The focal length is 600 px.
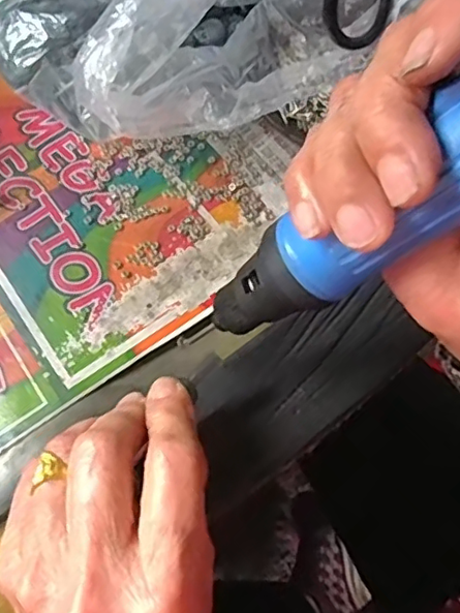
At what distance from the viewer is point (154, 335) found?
0.930 ft

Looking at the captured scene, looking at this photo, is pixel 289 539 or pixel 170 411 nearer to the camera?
pixel 170 411

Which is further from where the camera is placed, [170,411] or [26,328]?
[26,328]

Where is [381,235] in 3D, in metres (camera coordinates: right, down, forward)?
(0.040, -0.019, 0.160)

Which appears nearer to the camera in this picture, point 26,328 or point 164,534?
point 164,534

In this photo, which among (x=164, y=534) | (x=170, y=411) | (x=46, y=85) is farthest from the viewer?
(x=46, y=85)

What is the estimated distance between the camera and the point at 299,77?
0.327 metres

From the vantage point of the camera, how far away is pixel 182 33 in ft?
0.956

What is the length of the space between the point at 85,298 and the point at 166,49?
133 mm

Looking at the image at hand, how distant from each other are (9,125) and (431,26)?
0.854 ft

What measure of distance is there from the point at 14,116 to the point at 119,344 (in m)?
0.155

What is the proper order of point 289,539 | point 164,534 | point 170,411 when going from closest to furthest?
point 164,534 < point 170,411 < point 289,539

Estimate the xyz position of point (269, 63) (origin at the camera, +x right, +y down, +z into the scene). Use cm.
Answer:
(2.1, -13.4, 32.0)

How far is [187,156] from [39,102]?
0.297 ft

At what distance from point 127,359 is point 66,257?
0.211ft

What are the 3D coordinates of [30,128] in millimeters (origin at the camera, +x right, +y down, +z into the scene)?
(-115, -102, 330)

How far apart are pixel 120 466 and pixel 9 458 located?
0.289 feet

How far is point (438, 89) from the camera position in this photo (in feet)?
0.495

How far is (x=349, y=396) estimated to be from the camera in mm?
270

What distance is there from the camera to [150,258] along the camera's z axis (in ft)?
0.986

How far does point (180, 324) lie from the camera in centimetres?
28.6

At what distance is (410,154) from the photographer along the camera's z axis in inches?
5.82

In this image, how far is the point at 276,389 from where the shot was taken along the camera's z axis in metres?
0.272
